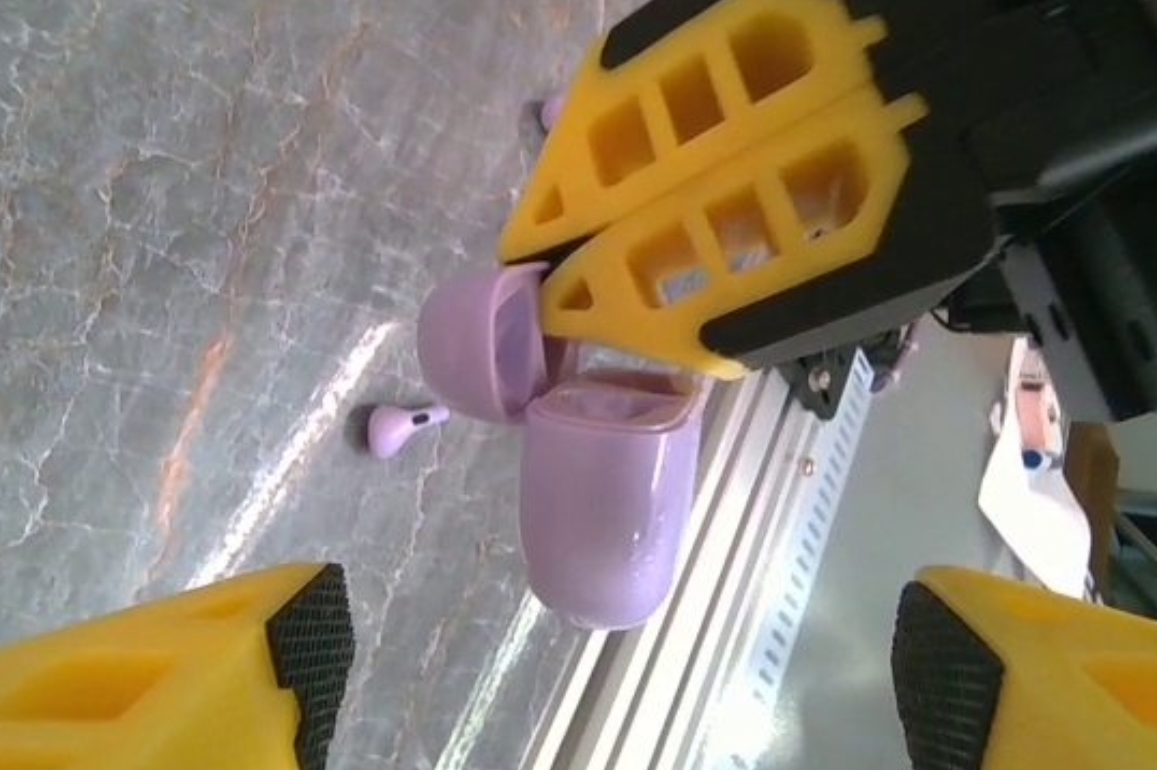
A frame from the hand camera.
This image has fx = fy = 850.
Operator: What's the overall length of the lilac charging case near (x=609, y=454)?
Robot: Roughly 0.035 meters.
